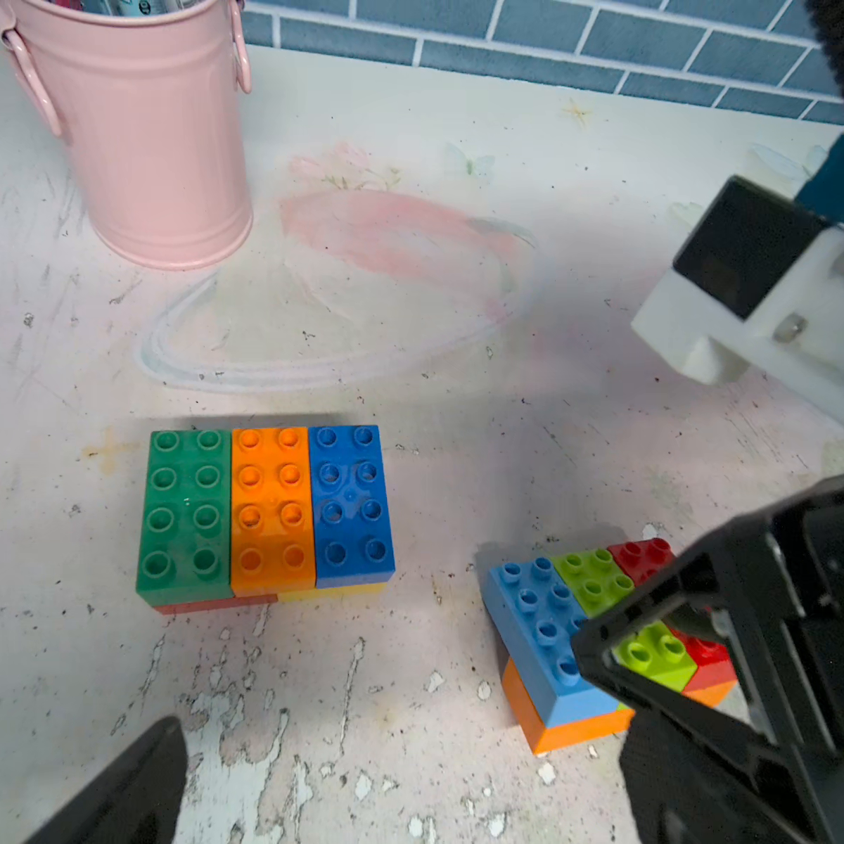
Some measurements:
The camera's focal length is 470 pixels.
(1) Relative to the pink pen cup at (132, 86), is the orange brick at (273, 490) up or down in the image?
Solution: Down
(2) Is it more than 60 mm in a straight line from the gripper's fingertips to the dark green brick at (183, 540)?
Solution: Yes
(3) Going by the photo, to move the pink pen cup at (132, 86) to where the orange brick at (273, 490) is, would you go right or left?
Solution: Right
